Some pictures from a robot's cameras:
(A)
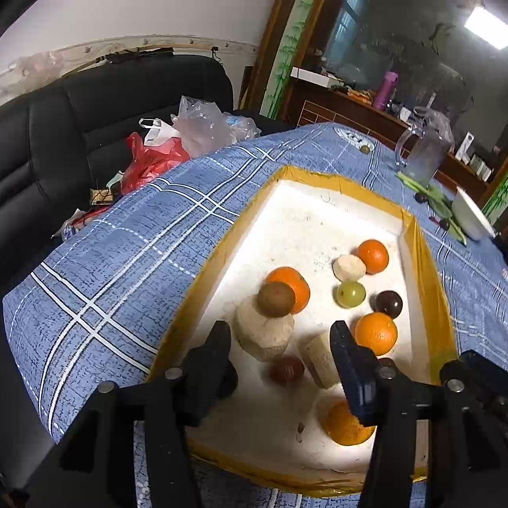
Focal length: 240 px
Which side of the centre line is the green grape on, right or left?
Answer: right
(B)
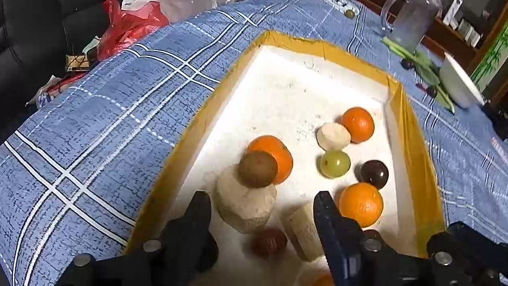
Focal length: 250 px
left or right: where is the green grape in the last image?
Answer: right
